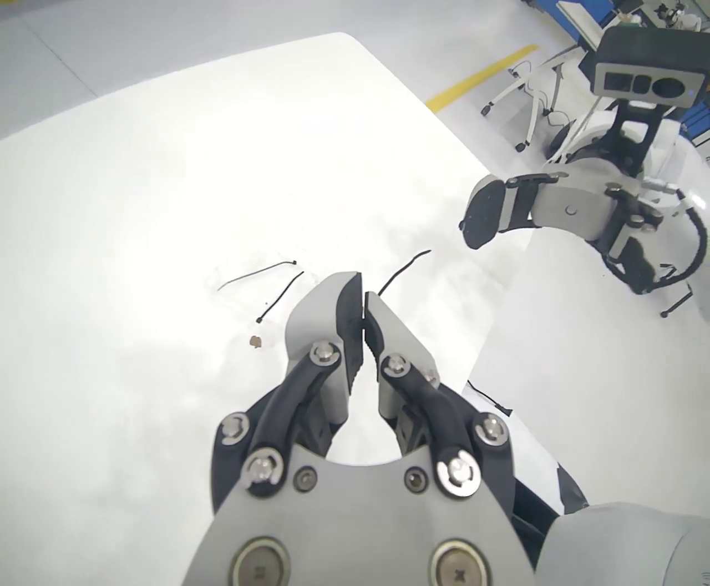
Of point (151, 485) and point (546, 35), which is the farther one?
point (546, 35)

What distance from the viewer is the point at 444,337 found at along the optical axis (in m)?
0.380

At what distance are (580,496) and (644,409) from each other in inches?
66.43

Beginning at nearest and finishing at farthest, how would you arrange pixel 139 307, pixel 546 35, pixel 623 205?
pixel 623 205
pixel 139 307
pixel 546 35

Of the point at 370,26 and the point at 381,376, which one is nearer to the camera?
the point at 381,376

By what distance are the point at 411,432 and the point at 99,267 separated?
1.072 feet

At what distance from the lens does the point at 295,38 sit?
1569mm

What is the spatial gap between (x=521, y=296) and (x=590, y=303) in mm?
685

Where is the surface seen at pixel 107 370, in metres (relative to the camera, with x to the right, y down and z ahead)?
(-0.227, 0.070, 0.226)

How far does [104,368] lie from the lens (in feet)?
0.739

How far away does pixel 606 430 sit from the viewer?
4.831 ft

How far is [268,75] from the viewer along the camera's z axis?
40.6 centimetres

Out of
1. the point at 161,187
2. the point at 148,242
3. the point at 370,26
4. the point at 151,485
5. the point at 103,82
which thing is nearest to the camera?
the point at 151,485

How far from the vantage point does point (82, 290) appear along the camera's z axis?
0.773 ft

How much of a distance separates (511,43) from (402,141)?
388.5 centimetres

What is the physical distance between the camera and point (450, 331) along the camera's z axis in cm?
38.8

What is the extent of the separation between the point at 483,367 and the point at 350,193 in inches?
48.87

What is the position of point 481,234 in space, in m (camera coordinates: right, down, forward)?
(0.105, -0.051, 0.229)

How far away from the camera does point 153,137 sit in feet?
1.002

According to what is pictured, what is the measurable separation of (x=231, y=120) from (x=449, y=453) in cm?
45.0

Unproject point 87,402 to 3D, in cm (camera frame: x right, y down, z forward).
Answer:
(-23.6, 9.4, 21.3)

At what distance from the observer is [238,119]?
1.180 feet

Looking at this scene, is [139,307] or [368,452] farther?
[368,452]
